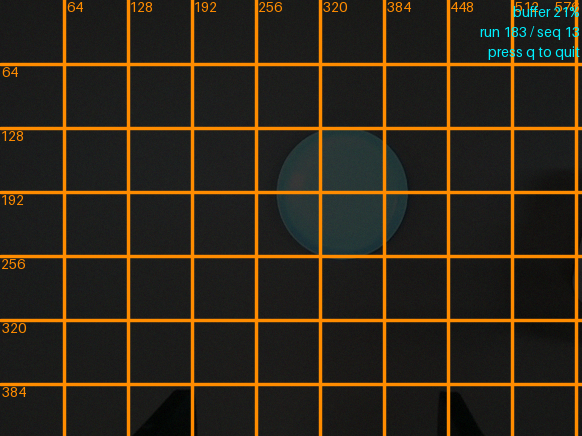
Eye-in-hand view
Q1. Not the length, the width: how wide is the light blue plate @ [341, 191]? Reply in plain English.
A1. The light blue plate @ [341, 191] has a width of 0.188 m.

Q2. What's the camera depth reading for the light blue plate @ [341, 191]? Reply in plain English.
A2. In this image, the depth of the light blue plate @ [341, 191] is roughly 0.595 m.

